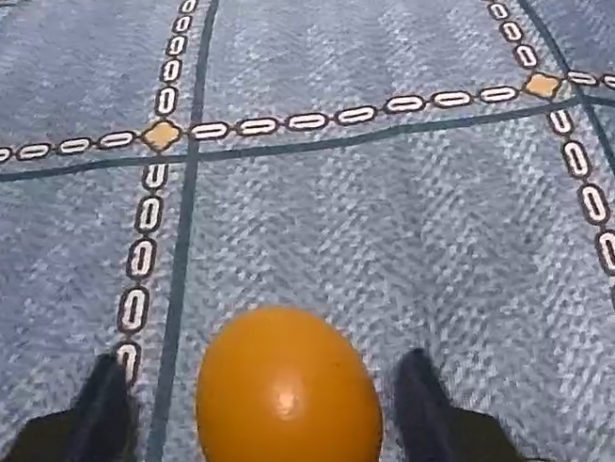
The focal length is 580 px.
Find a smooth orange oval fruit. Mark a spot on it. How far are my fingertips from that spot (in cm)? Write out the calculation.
Where the fingertips would meet: at (267, 376), depth ≈ 12.9 cm
Smooth orange oval fruit: at (289, 414), depth ≈ 9.6 cm
Ahead = object depth - fingertip depth = 9.6 - 12.9 = -3.3 cm
Right of the fingertips ≈ 0.4 cm
Down from the fingertips ≈ -0.2 cm
Distance = √(ahead² + right² + down²) = √((-3.3)² + 0.4² + (-0.2)²) = 3.3 cm
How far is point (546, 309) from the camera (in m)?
0.128
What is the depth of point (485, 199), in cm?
15.2
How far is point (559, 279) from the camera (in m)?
0.132
